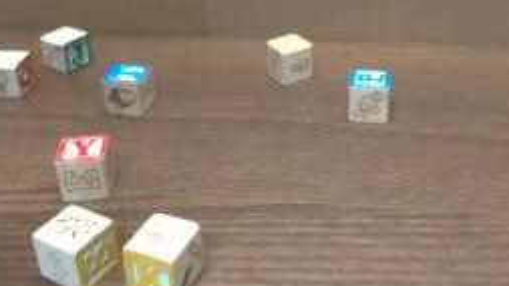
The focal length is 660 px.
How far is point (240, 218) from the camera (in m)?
0.40
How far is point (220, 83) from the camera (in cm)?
55.9
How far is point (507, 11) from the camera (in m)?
0.60
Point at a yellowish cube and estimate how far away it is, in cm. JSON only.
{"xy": [165, 246], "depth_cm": 32.8}
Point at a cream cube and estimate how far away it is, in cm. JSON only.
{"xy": [77, 240], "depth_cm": 33.5}
